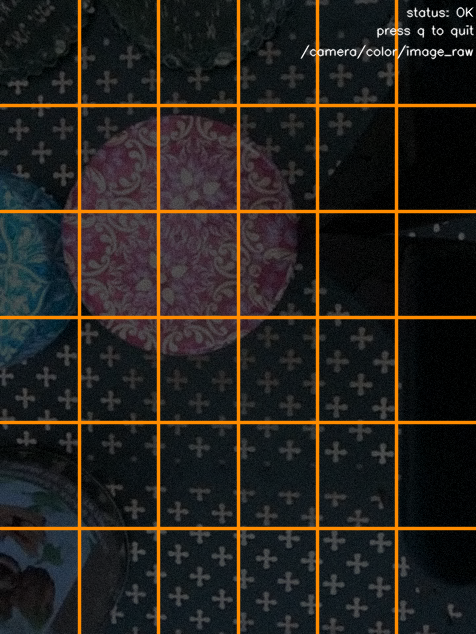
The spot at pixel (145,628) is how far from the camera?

6.6 inches

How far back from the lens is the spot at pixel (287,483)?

6.2 inches

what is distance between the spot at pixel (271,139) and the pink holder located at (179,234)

2.2 inches

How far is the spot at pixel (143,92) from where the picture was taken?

5.6 inches

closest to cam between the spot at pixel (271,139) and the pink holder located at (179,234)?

the pink holder located at (179,234)

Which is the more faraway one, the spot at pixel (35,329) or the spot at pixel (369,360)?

the spot at pixel (369,360)

